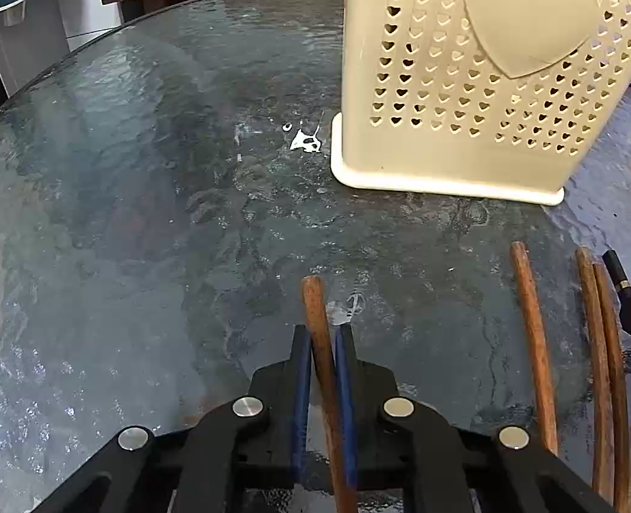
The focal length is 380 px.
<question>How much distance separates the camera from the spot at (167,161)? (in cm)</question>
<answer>19.1 centimetres.</answer>
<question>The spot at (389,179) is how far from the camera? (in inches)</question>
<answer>6.9 inches.</answer>
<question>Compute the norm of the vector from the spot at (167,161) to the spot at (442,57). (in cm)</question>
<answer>15.0 centimetres.</answer>
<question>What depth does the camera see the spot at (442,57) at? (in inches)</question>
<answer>4.7 inches.</answer>
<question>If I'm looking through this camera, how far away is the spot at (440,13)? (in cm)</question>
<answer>10.3 centimetres.</answer>
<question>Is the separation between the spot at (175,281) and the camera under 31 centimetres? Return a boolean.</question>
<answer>True</answer>
